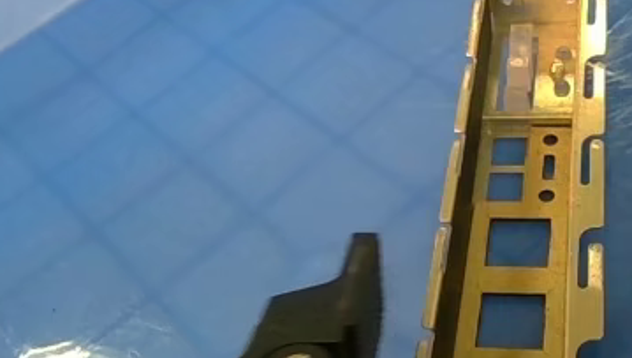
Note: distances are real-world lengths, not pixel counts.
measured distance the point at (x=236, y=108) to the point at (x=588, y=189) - 11.7 cm
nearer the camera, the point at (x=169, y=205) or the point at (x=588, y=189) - The point at (x=588, y=189)
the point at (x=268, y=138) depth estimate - 22.5 cm
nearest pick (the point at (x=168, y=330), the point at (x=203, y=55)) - The point at (x=168, y=330)
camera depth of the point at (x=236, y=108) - 23.7 cm
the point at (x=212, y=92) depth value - 24.5 cm
